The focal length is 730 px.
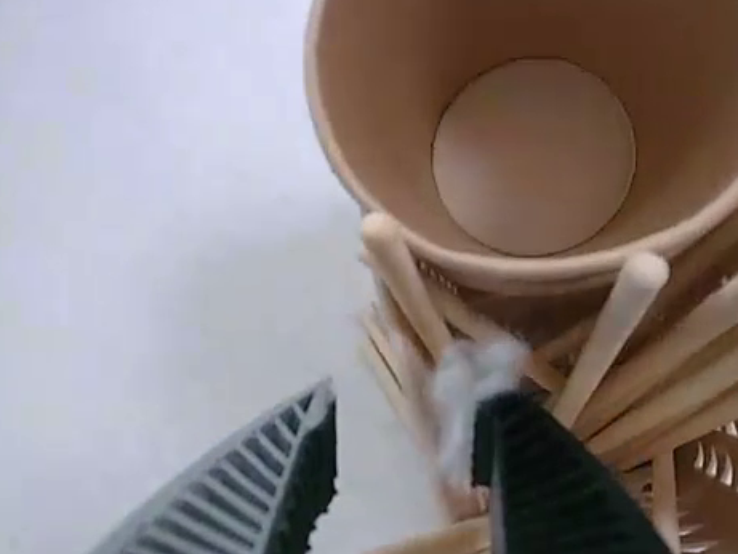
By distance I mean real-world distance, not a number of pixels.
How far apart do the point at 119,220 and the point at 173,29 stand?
9.3 cm

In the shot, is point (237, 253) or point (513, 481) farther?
point (237, 253)

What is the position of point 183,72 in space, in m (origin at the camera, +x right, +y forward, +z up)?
(-0.087, 0.339, 0.096)

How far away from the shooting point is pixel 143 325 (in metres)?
0.340

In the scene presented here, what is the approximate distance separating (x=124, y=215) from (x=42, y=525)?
152 mm

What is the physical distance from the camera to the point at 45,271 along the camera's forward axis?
34.8 cm

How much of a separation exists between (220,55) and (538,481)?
0.919ft

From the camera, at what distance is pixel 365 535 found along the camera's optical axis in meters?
0.319

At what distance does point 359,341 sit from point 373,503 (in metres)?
0.070

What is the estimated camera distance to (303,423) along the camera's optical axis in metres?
0.126

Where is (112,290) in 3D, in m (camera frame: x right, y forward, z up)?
(-0.121, 0.342, -0.006)

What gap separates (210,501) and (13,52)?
0.323m

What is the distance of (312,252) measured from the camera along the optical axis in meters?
0.327

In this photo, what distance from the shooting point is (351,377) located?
1.055 ft

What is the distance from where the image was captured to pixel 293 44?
13.06 inches

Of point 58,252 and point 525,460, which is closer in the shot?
point 525,460

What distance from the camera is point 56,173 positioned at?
0.348 m

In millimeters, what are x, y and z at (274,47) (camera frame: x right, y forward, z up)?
(-43, 333, 106)

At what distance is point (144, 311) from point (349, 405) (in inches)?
4.19

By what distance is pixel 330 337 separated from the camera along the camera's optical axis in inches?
12.75

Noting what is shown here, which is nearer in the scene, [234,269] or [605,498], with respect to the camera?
[605,498]
